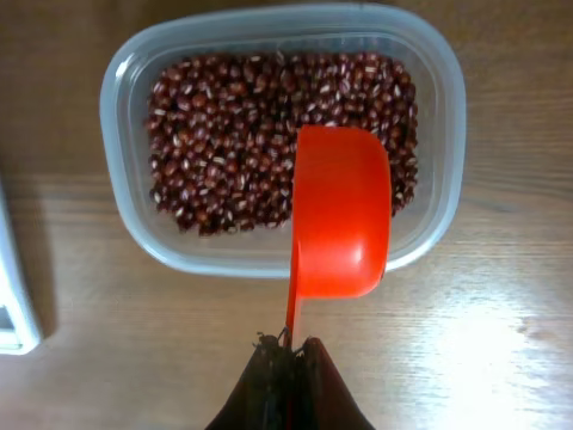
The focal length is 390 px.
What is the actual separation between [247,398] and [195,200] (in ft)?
0.502

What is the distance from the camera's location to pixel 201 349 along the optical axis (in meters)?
0.299

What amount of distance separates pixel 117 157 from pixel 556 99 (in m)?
0.240

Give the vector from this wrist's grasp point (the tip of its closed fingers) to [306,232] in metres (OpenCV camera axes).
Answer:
(0.002, -0.031, 0.001)

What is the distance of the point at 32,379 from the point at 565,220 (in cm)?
42.3

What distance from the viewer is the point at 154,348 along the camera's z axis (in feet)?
1.002

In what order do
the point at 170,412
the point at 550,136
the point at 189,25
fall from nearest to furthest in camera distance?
1. the point at 189,25
2. the point at 550,136
3. the point at 170,412

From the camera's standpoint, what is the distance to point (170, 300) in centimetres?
29.0

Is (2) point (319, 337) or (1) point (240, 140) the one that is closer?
(1) point (240, 140)

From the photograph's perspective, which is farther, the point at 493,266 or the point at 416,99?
the point at 493,266

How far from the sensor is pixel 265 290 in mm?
277

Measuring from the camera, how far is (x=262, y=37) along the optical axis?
0.170 m

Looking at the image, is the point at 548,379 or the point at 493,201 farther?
the point at 548,379

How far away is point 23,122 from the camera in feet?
0.875

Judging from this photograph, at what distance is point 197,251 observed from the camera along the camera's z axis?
20.0 cm

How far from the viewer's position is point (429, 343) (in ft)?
0.889

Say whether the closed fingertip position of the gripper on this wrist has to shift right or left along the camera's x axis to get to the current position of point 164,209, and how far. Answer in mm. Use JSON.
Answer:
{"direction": "left", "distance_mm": 66}

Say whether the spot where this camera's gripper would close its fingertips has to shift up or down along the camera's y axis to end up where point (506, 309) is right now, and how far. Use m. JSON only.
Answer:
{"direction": "down", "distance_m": 0.029}

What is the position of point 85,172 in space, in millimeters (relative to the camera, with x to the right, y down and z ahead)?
(-139, -29, 271)

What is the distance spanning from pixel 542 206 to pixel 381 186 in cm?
18.8

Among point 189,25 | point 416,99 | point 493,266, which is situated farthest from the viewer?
point 493,266

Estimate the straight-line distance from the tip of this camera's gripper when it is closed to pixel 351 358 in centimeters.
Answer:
20.7

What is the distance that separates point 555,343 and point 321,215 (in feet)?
0.831

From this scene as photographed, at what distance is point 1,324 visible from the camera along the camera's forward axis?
296mm

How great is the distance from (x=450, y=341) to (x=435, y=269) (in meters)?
0.056

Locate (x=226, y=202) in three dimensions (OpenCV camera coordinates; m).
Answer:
(-0.032, -0.007, 0.208)

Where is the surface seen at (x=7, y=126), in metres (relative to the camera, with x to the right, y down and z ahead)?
(-0.191, -0.061, 0.269)
